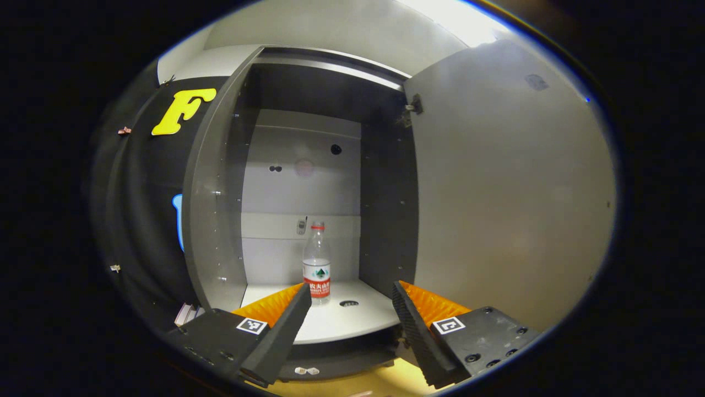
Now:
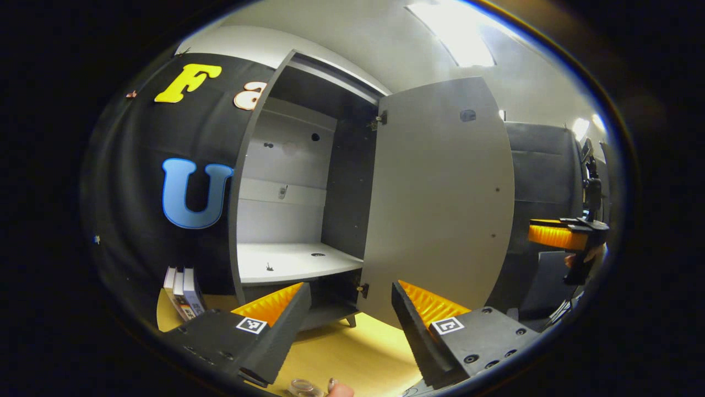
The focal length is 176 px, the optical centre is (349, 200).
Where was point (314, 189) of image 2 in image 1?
[343, 217]
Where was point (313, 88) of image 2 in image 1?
[310, 85]
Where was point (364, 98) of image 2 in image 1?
[383, 84]
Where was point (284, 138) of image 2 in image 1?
[295, 157]
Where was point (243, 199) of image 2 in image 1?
[253, 237]
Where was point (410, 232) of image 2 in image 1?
[480, 290]
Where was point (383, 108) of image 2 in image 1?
[411, 93]
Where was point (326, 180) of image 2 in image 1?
[358, 203]
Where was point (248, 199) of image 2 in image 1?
[259, 238]
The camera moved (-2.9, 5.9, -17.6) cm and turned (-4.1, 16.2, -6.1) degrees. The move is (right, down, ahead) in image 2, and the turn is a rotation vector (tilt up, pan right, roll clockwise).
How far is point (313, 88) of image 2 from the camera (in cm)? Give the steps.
In image 1: (310, 85)
Lens distortion: too large to triangulate
Depth ≈ 44.8 cm
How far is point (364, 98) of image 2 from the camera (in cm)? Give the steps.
In image 1: (383, 84)
Lens distortion: too large to triangulate
Depth ≈ 47.4 cm
